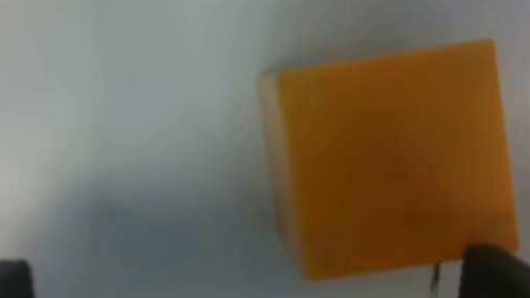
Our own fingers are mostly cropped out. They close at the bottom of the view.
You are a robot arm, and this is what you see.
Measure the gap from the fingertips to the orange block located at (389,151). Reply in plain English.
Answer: The orange block located at (389,151) lies roughly 38 millimetres from the fingertips.
